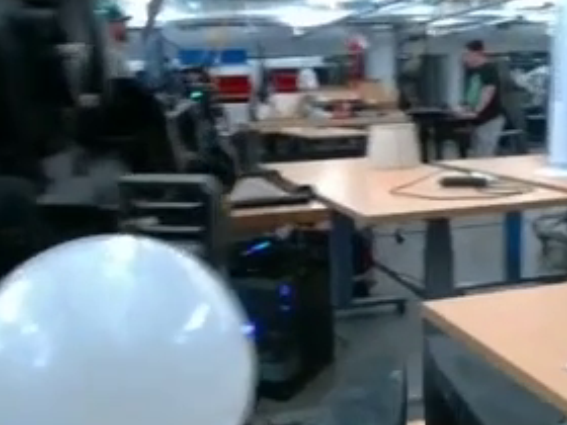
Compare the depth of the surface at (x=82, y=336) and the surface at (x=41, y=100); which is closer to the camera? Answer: the surface at (x=82, y=336)
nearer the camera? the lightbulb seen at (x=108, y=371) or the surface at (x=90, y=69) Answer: the lightbulb seen at (x=108, y=371)
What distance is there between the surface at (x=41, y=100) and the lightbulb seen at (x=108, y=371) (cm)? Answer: 14.0 cm
